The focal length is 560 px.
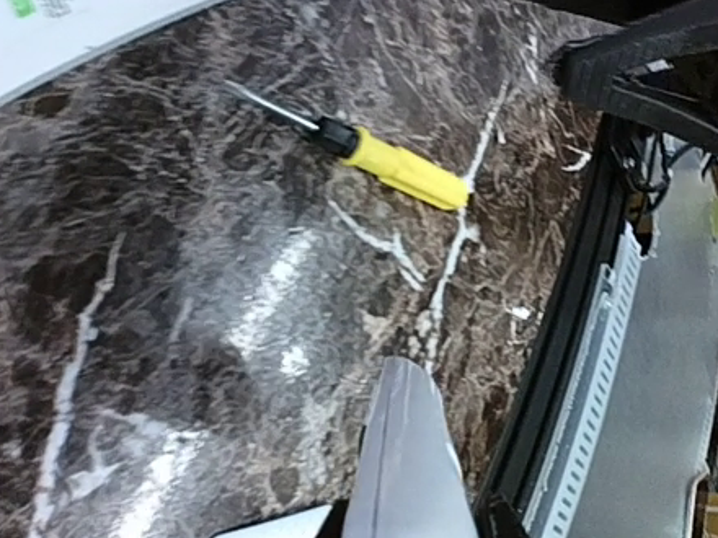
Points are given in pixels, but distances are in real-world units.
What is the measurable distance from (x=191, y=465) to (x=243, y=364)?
45 millimetres

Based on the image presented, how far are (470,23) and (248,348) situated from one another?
0.250 metres

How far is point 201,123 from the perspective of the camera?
0.683 feet

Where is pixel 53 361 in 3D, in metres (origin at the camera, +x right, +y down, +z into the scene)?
(-0.102, 0.032, 0.167)

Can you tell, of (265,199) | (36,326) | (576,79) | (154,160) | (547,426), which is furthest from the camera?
(547,426)

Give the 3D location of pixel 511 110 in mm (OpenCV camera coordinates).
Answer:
(102, -107, 356)

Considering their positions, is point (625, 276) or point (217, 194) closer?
point (217, 194)

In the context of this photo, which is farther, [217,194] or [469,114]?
[469,114]

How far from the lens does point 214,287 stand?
21.0cm

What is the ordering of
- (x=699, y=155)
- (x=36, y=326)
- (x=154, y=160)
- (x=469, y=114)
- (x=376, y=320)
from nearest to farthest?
(x=36, y=326) < (x=154, y=160) < (x=376, y=320) < (x=469, y=114) < (x=699, y=155)

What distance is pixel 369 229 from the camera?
0.265m

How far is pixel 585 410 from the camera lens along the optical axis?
15.47 inches

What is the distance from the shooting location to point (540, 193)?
375 mm

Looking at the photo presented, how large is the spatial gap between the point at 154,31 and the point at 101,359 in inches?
4.85

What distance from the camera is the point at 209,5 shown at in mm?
211

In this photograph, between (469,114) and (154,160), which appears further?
(469,114)

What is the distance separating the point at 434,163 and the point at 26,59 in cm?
21.2

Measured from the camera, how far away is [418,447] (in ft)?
0.317

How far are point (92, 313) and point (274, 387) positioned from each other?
8.0cm

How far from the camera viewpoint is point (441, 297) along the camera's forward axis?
11.64 inches

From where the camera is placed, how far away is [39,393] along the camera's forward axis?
16.3 cm

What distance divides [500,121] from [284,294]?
0.198 m

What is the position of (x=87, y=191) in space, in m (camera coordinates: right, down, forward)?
(-0.094, -0.025, 0.177)
